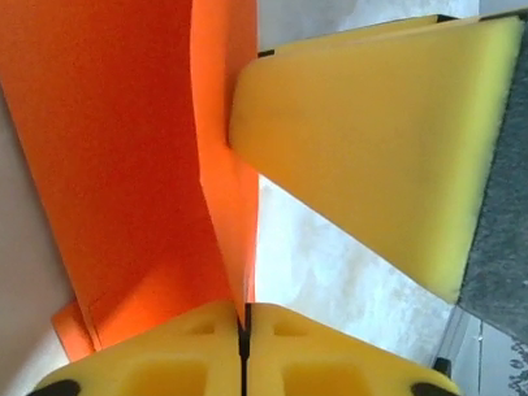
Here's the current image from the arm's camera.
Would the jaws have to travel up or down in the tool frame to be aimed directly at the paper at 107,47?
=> up
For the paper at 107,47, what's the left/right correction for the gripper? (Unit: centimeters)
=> left by 2.6
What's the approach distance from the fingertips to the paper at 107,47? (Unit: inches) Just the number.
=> 1.0
